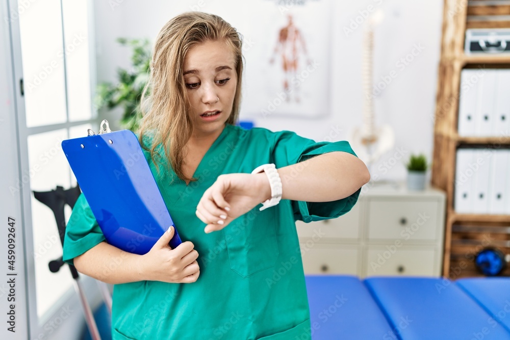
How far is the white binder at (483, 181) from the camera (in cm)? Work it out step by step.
Edge pixels: (483, 149), (479, 213)
Physical size ≈ 35.8 cm
Size in the image = √((483 − 479)² + (213 − 149)²) = 64 px
Focal length ≈ 430 px
Distance from the camera = focal length × physical size / size in the image = 430 × 35.8 / 64 = 240.5 cm
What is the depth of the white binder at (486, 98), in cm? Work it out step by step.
Edge pixels: (488, 69), (484, 136)
Physical size ≈ 36.2 cm
Size in the image = √((488 − 484)² + (136 − 69)²) = 67 px
Distance from the camera = focal length × physical size / size in the image = 430 × 36.2 / 67 = 232.3 cm
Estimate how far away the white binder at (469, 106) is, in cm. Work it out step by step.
Edge pixels: (471, 69), (467, 136)
Physical size ≈ 36.2 cm
Size in the image = √((471 − 467)² + (136 − 69)²) = 67 px
Distance from the camera = focal length × physical size / size in the image = 430 × 36.2 / 67 = 232.3 cm
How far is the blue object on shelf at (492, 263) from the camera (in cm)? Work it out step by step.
Edge pixels: (474, 261), (505, 261)
Physical size ≈ 17.7 cm
Size in the image = 505 − 474 = 31 px
Distance from the camera = focal length × physical size / size in the image = 430 × 17.7 / 31 = 245.5 cm
